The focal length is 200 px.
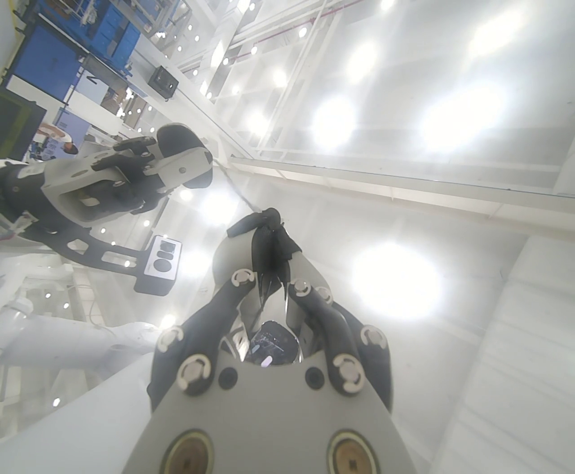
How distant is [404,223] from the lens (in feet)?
7.793

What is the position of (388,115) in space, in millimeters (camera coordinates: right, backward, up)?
(1602, -2857, 1712)

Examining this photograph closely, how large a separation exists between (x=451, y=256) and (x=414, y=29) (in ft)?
11.803

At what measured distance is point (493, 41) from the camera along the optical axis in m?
2.209

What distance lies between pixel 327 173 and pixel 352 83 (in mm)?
2089

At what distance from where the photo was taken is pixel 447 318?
74.36 inches

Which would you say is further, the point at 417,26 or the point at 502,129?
the point at 417,26

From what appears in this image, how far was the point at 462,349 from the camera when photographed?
1768 millimetres

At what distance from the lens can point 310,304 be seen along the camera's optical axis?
0.087 meters

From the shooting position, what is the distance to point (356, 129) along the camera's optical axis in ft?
9.854

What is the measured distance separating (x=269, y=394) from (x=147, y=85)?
3.633 metres

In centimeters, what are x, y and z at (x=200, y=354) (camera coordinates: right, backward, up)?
(-2.5, -6.6, -3.9)

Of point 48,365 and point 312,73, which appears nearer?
point 48,365

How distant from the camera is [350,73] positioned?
3.414 meters

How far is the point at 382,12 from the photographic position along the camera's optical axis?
3510 millimetres

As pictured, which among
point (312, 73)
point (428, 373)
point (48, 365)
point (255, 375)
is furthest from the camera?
point (312, 73)

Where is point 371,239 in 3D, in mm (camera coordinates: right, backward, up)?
(1217, -2568, -45)

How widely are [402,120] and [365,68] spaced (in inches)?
53.75

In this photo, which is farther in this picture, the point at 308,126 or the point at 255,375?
the point at 308,126

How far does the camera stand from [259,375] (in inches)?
2.54

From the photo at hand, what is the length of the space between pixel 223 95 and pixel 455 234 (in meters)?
5.843

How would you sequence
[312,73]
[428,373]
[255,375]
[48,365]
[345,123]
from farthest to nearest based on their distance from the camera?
[312,73]
[345,123]
[428,373]
[48,365]
[255,375]

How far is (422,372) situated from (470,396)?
531 mm
